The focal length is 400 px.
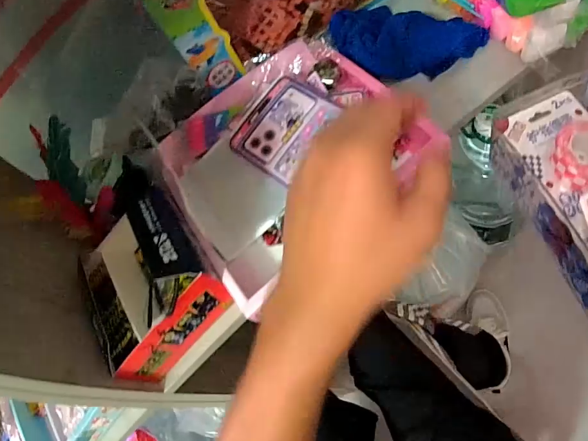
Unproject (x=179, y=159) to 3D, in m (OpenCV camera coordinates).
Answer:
(-0.138, -0.071, 0.450)

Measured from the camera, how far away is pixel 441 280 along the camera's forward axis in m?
0.67

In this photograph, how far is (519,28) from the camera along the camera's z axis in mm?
341

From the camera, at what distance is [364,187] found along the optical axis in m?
0.20

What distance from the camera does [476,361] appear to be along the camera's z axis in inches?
31.10

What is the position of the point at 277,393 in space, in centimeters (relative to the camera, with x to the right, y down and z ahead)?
(-1.4, 10.2, 22.1)

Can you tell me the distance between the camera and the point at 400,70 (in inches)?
15.61

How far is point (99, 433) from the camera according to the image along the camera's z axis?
0.38 m

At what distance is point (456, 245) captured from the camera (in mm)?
655

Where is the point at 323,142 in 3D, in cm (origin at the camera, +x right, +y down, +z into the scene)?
(1.5, -4.1, 20.9)

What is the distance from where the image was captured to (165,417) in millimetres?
763

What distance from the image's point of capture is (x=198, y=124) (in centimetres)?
44.6
